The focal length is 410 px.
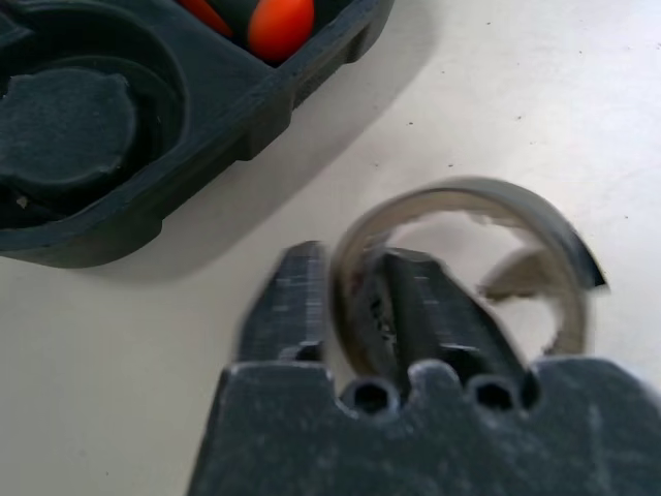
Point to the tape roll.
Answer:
[465,269]

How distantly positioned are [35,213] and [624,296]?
6.07 inches

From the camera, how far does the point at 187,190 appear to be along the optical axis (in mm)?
96

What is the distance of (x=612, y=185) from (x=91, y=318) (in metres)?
0.15

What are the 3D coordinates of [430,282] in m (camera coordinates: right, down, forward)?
(0.019, 0.007, 0.077)

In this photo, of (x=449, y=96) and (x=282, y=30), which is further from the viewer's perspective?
(x=449, y=96)

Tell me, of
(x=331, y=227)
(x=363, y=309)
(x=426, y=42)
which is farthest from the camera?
(x=426, y=42)

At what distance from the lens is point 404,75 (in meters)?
0.13

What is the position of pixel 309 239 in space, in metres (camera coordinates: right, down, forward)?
(-0.005, -0.002, 0.114)

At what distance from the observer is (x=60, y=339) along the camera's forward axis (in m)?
0.10

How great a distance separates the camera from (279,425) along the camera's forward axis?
0.152ft

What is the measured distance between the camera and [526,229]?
0.280 ft

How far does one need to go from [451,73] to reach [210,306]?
0.340 ft

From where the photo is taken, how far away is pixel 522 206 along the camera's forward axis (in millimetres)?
91

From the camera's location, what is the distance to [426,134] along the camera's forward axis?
0.413 ft

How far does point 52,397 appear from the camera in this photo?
0.10 meters

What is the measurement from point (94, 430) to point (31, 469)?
0.02 meters
